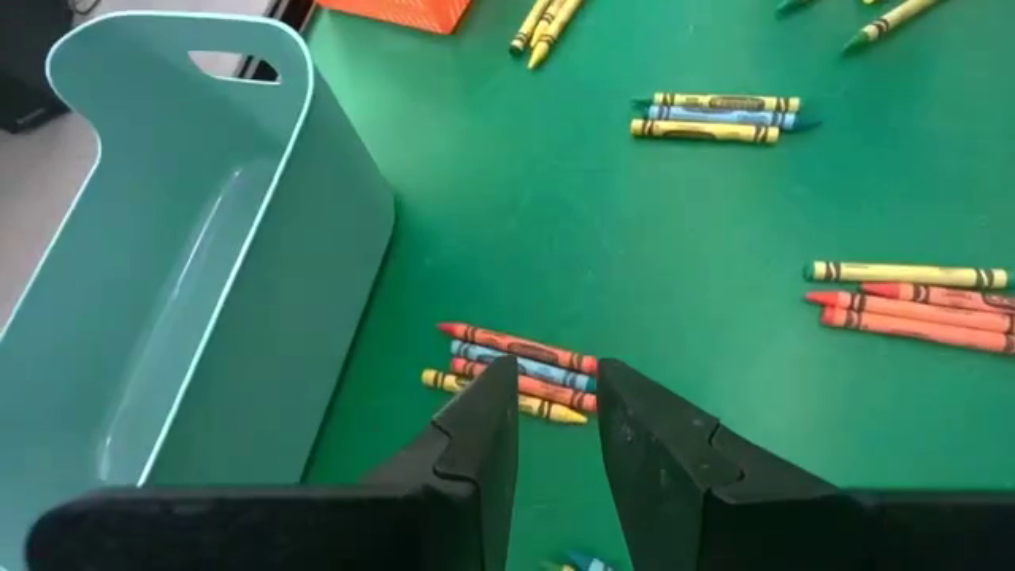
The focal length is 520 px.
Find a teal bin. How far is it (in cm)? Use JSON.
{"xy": [178, 332], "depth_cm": 34.0}
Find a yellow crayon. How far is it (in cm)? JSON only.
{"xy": [671, 129], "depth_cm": 29.2}
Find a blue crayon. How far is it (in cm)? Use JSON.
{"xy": [473, 351], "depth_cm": 28.1}
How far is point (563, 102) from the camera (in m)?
0.323
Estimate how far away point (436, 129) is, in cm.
34.2
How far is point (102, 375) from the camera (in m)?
0.323
